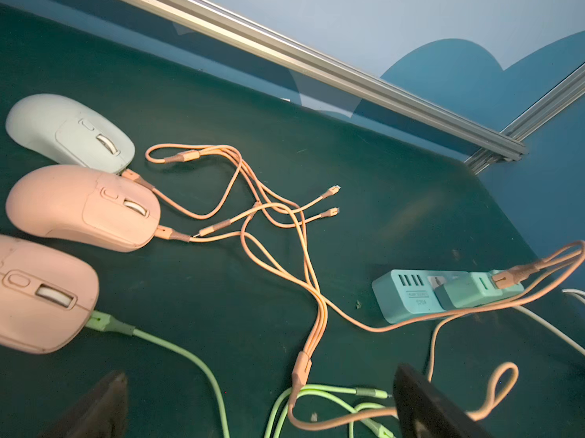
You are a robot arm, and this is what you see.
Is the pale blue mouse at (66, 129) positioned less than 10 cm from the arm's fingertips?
No.
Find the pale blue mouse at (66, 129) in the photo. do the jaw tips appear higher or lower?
Lower.
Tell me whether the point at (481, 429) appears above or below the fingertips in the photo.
Below.
